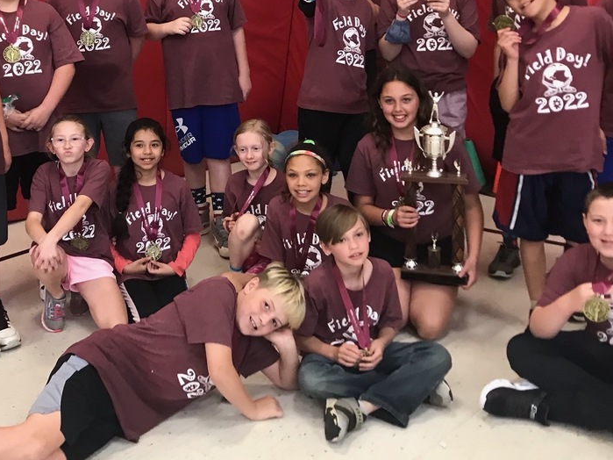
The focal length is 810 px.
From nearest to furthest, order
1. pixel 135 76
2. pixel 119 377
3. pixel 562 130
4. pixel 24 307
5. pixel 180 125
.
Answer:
pixel 119 377 < pixel 562 130 < pixel 24 307 < pixel 180 125 < pixel 135 76

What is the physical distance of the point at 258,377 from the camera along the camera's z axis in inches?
120

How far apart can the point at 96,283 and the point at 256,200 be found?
83 cm

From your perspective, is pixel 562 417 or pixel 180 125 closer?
pixel 562 417

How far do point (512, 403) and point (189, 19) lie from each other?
8.26ft

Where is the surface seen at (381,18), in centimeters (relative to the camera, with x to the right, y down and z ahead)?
(36, -101, 386)

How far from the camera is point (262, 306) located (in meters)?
2.59

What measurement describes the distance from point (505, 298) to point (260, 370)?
1.39 m

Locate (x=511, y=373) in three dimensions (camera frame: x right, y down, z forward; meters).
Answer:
(0.76, 0.53, 3.05)

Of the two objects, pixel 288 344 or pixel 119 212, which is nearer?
pixel 288 344

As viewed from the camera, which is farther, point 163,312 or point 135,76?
point 135,76

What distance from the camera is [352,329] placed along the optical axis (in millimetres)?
2821

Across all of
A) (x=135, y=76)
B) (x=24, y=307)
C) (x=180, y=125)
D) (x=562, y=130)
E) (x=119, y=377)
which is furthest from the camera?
(x=135, y=76)

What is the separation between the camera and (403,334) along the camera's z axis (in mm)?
3395

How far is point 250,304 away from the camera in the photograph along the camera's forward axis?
2.60 metres

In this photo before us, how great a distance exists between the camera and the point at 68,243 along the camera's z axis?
3425mm

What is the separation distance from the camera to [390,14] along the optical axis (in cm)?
383

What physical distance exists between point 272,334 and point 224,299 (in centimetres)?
20

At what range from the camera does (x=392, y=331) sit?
288cm

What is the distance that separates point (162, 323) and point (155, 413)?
0.30 m

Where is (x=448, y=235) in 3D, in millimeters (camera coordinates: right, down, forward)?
(609, 24, 3494)

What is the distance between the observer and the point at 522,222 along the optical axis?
3.26 m

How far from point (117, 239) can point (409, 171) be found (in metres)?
1.29
